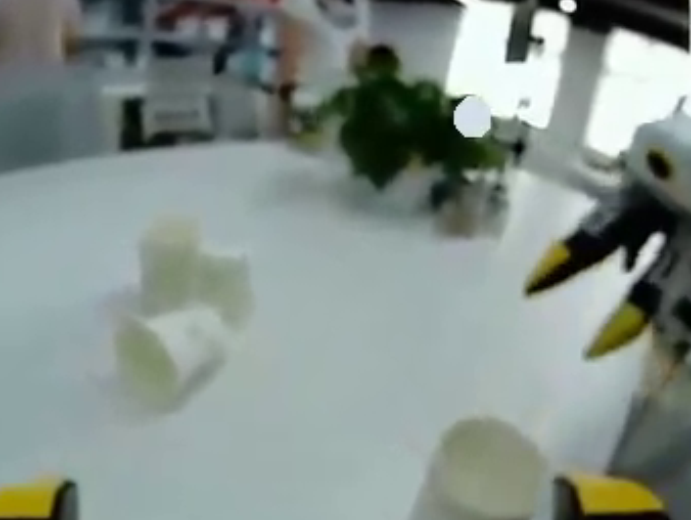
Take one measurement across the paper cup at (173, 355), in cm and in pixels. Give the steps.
True size ≈ 6.8 cm
Endpoints: (166, 313), (180, 394)
Size in the image = √((180 − 166)² + (394 − 313)²) = 82 px
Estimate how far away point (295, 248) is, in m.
0.655
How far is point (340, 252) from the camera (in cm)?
66.6
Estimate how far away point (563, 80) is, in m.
4.273
